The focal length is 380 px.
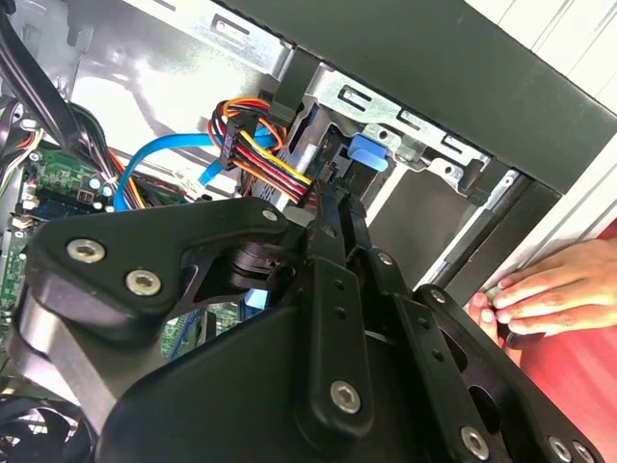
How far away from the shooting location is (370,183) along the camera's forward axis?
17.3cm

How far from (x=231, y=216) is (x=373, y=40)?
7.4 cm

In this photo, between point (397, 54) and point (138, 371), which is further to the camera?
point (397, 54)

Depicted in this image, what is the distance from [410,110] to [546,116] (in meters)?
0.054

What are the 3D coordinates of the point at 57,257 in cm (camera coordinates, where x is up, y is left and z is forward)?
(-0.5, 4.5, 6.9)

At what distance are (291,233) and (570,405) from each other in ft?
2.089

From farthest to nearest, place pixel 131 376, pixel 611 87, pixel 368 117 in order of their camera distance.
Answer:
pixel 611 87 → pixel 368 117 → pixel 131 376

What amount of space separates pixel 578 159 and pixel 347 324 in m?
0.137

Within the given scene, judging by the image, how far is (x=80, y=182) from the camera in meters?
0.293

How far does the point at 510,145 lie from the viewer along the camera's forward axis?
0.489 ft

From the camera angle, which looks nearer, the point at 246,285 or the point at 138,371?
the point at 138,371

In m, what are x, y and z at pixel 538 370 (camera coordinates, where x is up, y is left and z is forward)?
(-0.227, -0.370, 0.604)

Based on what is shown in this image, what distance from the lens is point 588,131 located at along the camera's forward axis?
0.496ft

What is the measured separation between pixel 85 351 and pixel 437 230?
193 millimetres

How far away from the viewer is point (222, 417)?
0.061m

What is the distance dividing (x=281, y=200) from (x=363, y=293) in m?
0.073

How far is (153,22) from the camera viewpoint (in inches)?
10.23

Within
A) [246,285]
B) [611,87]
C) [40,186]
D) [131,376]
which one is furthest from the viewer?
[611,87]

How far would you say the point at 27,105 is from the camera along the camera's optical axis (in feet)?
0.535

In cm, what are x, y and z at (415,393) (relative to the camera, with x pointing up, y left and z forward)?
(-3.4, -2.2, 7.8)

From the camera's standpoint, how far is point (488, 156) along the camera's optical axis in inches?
6.20

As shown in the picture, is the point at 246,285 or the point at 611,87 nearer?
the point at 246,285

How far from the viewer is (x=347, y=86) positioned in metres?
0.133
